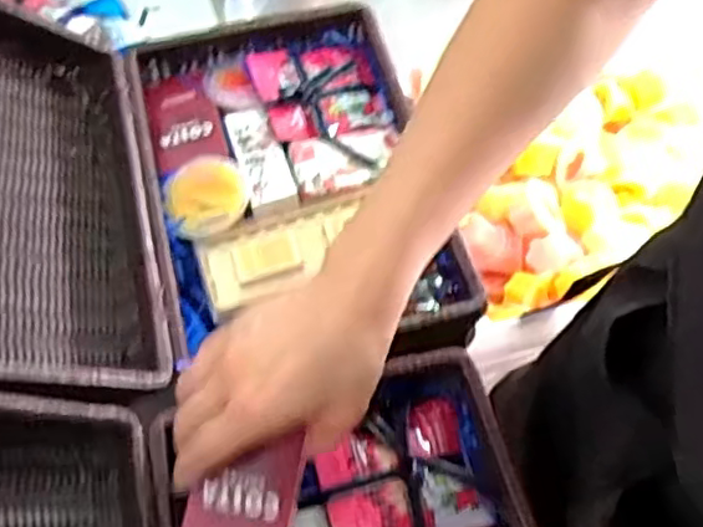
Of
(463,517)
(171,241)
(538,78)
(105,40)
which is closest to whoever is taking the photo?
(538,78)

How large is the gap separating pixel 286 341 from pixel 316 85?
310mm

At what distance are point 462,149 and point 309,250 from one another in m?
0.236

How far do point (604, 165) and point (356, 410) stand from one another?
2.245ft

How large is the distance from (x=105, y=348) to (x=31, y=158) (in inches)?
5.96

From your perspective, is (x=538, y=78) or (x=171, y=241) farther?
(x=171, y=241)

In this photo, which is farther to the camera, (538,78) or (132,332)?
(132,332)

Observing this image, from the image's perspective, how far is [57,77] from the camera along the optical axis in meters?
0.584

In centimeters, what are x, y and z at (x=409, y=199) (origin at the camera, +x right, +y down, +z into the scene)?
(2.7, -3.0, 34.6)

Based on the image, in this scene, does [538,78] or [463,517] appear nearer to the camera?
[538,78]

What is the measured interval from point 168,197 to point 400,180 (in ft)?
0.824

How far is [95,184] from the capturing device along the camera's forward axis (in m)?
0.557

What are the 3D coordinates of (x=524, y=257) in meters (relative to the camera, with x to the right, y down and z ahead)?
(0.196, -0.007, 0.847)

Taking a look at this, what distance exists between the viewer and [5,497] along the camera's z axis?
41.6 cm

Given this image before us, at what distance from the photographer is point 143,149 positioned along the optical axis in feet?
1.797

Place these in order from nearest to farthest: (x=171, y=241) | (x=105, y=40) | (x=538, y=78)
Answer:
(x=538, y=78), (x=171, y=241), (x=105, y=40)

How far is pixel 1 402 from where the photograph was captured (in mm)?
387

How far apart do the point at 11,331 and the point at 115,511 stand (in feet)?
0.423

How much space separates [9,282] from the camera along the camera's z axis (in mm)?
478

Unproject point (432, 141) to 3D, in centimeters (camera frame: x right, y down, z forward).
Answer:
(3.8, -5.8, 35.0)

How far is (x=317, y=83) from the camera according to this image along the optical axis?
0.605 m

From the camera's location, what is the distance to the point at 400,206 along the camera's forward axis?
0.348m

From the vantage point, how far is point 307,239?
55.7cm
